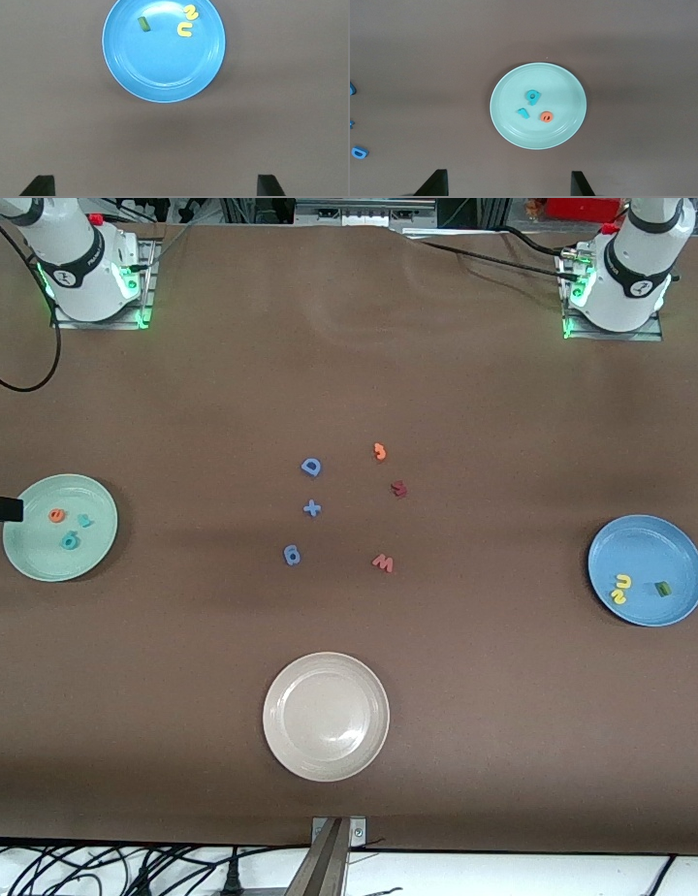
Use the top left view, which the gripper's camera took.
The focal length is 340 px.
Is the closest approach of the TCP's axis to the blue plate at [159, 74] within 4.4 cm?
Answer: Yes.
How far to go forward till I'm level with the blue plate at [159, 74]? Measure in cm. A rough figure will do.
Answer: 41 cm.
